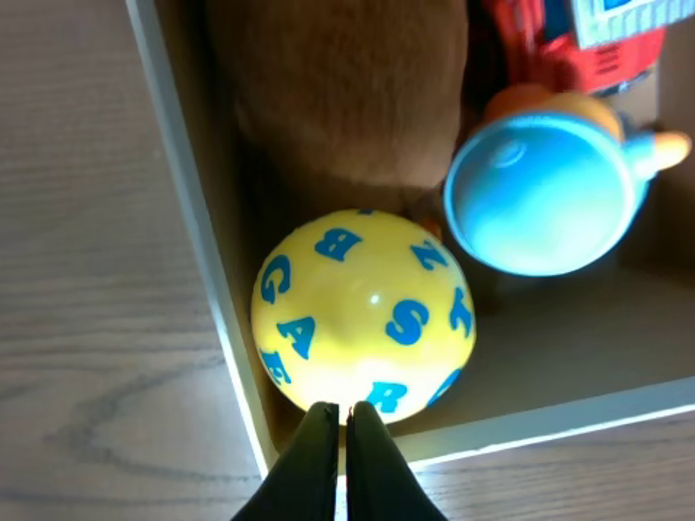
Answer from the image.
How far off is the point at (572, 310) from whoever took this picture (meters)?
0.196
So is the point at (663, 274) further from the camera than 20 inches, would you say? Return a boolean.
False
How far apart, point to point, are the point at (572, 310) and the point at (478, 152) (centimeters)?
9.8
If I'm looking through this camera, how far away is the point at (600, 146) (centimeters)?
12.6
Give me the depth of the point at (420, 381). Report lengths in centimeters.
11.6
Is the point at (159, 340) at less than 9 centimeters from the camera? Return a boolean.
False
